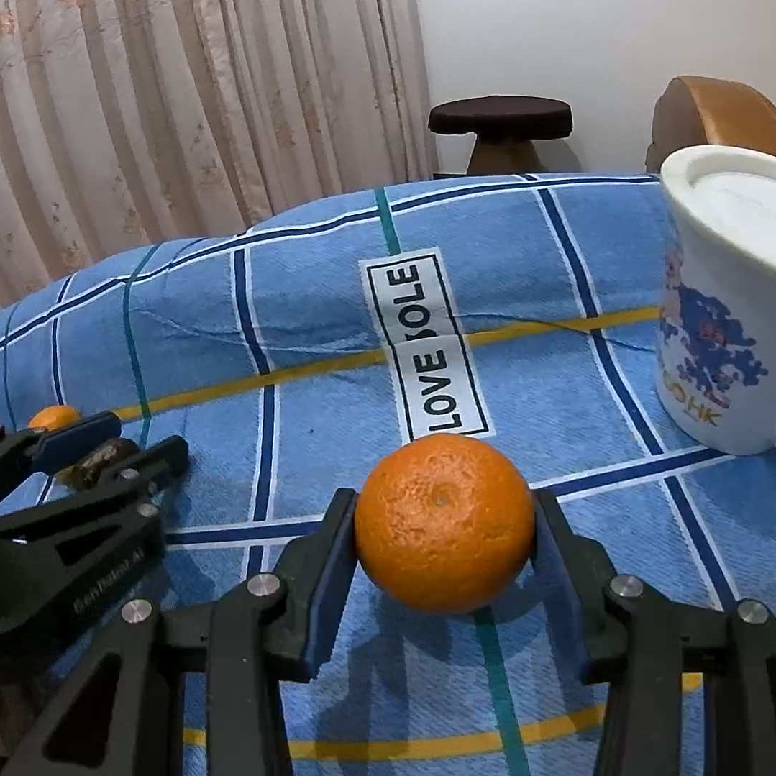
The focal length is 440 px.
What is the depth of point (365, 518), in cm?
10.2
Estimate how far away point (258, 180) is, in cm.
122.4
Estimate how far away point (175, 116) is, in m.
0.894
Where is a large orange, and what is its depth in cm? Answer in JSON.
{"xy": [445, 521], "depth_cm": 9.5}
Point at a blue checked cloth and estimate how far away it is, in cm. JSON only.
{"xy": [429, 720], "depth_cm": 9.9}
